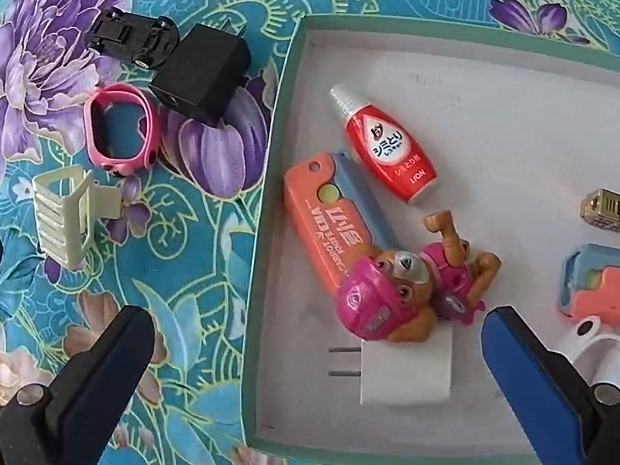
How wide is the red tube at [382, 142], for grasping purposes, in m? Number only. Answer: 0.027
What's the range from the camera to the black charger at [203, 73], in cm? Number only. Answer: 21.3
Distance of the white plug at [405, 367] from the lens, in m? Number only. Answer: 0.166
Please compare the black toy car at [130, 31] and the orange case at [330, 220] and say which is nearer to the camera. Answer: orange case
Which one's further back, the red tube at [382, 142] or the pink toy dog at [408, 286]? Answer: red tube
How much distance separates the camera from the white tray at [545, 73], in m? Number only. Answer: 0.215
